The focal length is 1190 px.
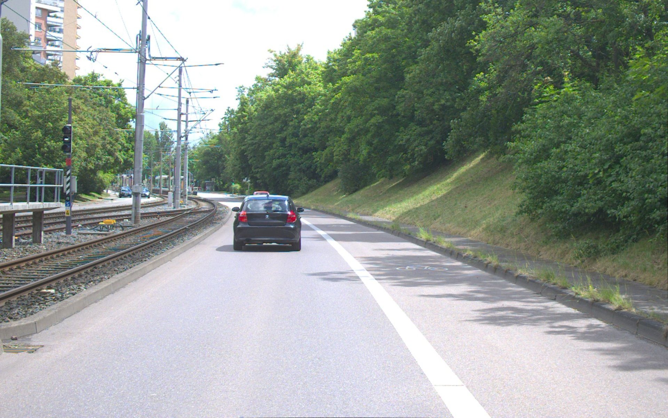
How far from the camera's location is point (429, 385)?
943cm

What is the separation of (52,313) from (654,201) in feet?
34.0

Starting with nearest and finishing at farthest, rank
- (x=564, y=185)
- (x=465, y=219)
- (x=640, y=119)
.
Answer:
1. (x=640, y=119)
2. (x=564, y=185)
3. (x=465, y=219)

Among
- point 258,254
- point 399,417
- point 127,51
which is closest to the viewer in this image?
point 399,417

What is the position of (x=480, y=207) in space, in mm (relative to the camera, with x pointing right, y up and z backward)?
(5116, -105, -40892)

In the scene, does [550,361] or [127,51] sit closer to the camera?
[550,361]

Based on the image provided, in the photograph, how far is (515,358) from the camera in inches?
435

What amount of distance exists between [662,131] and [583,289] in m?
4.51

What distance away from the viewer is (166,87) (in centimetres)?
5220

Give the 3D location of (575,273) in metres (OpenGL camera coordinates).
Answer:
(4.14, -1.15, -20.23)

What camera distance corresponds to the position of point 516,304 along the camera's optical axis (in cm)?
1629

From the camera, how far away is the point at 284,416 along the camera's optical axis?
814cm

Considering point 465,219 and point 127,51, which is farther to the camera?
point 127,51

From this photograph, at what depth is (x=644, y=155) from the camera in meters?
19.7

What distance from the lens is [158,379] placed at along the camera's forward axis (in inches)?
385

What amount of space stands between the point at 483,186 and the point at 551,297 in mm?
34028

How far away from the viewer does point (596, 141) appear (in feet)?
78.9

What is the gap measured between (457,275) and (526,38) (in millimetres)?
9046

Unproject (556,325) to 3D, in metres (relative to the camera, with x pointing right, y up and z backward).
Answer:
(2.59, -1.37, -13.73)

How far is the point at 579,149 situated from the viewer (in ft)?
75.2

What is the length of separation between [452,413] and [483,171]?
172ft

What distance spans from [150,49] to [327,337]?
41158 mm

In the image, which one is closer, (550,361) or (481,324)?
(550,361)
